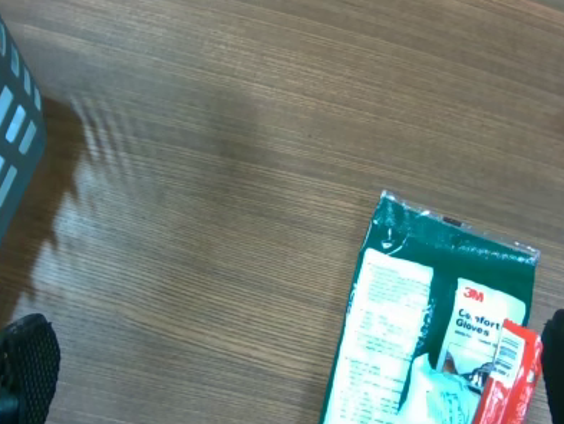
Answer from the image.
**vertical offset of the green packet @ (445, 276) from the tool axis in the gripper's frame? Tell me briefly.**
It's 147 mm down in the gripper's frame.

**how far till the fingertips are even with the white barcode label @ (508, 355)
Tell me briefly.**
About 173 mm.

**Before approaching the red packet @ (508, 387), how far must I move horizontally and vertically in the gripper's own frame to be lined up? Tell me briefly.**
The gripper should go 148 mm right and 207 mm down.

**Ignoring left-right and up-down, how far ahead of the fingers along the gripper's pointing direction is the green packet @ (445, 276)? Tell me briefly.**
It's 205 mm.

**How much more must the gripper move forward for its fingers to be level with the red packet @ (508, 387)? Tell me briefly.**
About 158 mm.

